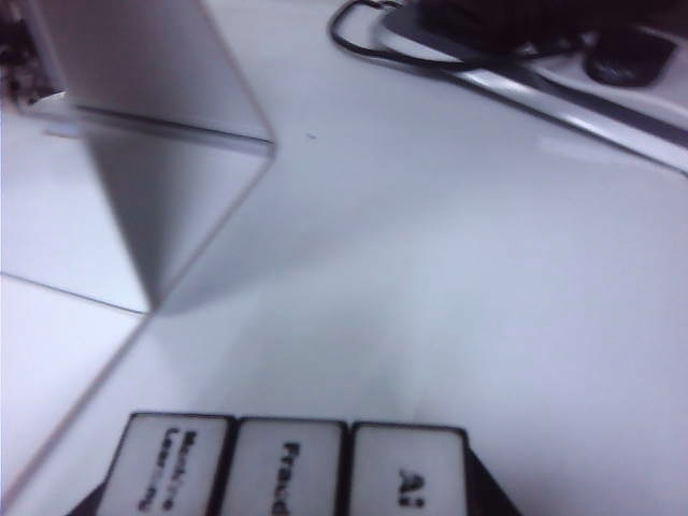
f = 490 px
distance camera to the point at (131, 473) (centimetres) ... 8
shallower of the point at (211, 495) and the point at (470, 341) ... point at (211, 495)
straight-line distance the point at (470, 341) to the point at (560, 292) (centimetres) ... 4
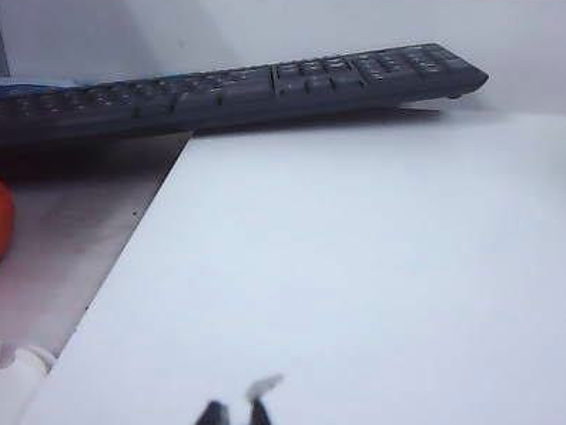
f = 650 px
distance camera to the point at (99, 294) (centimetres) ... 30
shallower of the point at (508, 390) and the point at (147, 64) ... point at (508, 390)
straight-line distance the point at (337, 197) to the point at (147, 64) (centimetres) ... 29
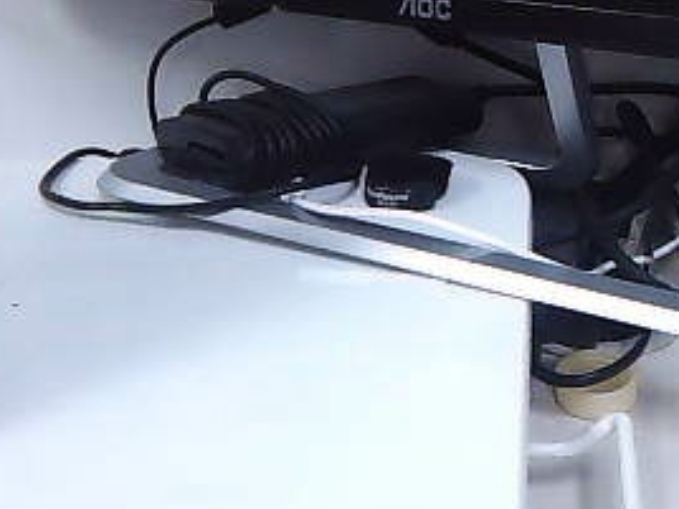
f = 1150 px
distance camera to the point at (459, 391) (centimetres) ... 37
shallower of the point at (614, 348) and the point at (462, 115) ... point at (614, 348)
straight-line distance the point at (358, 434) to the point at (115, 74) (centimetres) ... 35
